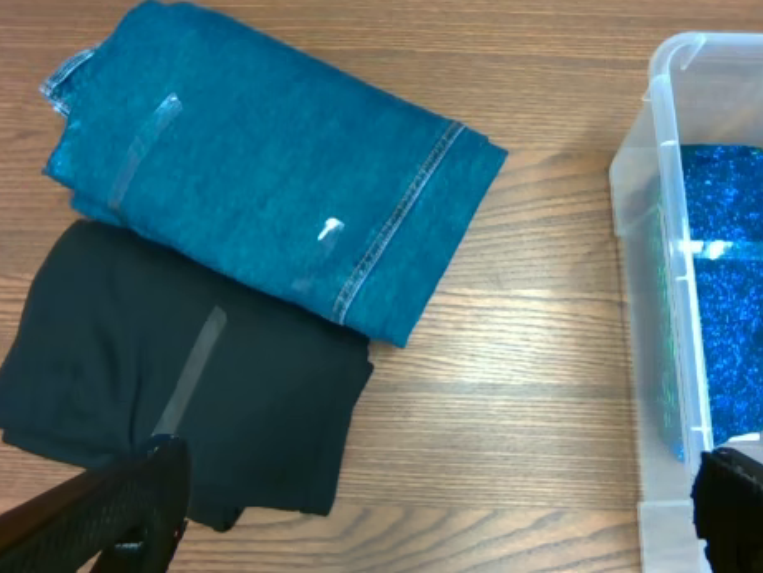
> Moving sideways at a steady speed, the black cloth at (x=123, y=298) would exit the picture quickest by heading which way, right or left?
left
> Which vertical line of a 3x3 composition grid lies farther from the black cloth at (x=123, y=298): right or left?
right
